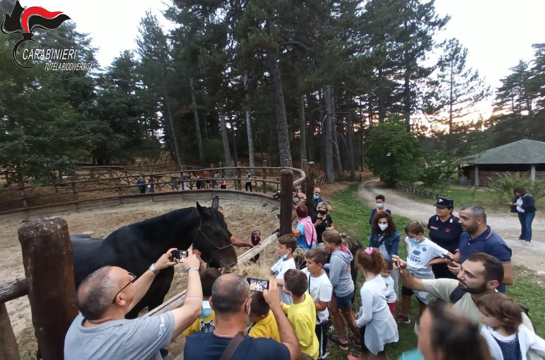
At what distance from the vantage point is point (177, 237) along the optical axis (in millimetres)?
2979

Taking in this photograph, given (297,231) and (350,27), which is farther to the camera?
(350,27)

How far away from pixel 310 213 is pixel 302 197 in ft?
1.81

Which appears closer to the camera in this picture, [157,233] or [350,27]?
[157,233]

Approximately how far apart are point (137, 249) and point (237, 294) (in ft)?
6.31

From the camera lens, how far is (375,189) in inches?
836

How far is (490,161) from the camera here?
71.3 feet

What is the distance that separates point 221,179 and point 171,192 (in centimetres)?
261

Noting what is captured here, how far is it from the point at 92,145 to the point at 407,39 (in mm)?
27897

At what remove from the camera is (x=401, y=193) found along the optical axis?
18.9 meters

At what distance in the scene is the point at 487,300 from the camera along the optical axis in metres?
1.55

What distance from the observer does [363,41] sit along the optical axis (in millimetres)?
16828

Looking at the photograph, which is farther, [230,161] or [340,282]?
[230,161]

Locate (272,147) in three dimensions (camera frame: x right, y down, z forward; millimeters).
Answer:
(27, -4052, 31922)

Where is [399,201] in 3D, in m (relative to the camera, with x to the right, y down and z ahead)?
(7.53, 1.27, 15.00)

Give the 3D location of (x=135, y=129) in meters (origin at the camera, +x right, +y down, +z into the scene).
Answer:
(-13.06, -4.85, 24.16)

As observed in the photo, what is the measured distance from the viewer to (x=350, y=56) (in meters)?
13.1

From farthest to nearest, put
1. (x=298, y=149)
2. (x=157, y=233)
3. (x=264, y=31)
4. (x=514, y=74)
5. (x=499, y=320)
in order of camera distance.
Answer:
(x=514, y=74) > (x=298, y=149) > (x=264, y=31) > (x=157, y=233) > (x=499, y=320)

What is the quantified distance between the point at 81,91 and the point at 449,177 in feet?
98.6

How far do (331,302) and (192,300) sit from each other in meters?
2.03

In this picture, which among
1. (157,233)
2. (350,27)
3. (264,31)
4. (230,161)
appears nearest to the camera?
(157,233)

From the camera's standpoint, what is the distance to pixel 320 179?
2094cm

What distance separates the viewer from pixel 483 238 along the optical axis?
260 cm
